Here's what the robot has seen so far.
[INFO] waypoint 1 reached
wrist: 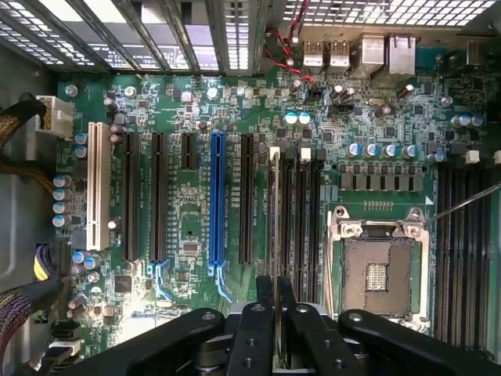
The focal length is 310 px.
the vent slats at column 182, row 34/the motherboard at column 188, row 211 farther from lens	motherboard
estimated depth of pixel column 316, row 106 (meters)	0.222
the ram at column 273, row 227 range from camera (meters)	0.217
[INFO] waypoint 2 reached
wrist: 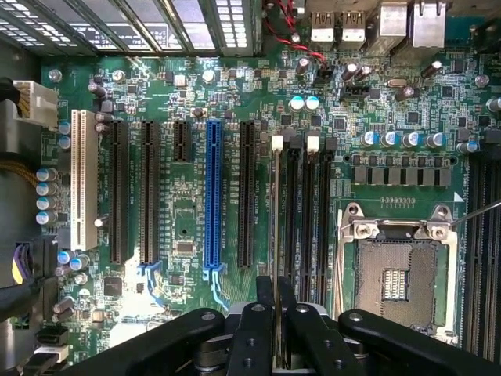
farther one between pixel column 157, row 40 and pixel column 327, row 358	pixel column 157, row 40
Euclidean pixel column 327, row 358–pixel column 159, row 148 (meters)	0.159
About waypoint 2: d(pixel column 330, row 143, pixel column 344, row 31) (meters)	0.065
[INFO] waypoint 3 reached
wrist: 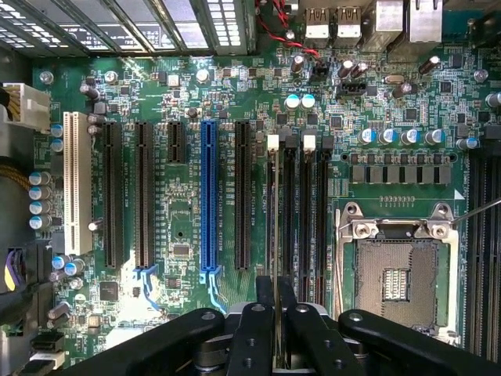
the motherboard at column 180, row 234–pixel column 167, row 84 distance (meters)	0.095
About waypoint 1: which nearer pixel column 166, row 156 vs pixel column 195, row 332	pixel column 195, row 332
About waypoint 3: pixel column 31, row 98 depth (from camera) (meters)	0.180
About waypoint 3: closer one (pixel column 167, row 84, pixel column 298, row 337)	pixel column 298, row 337
